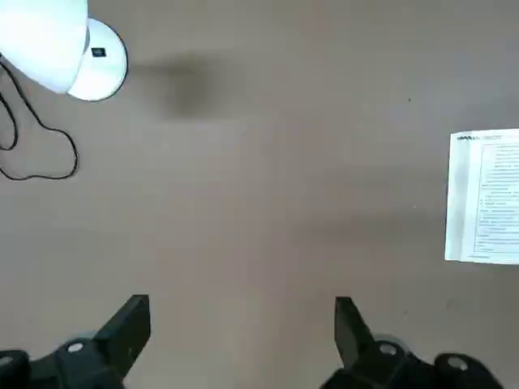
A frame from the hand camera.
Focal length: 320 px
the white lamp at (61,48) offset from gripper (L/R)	Left by 18 cm.
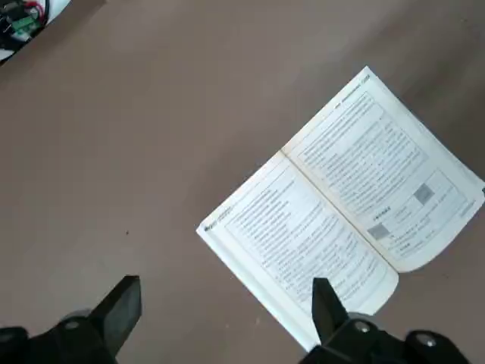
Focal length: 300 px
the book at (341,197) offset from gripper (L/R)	Right by 14 cm.
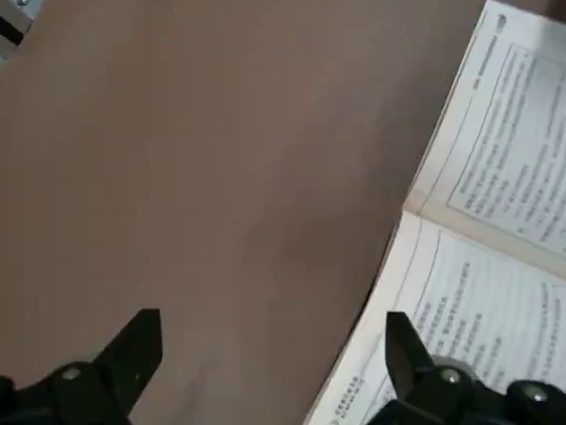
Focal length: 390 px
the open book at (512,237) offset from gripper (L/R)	Right by 14 cm.
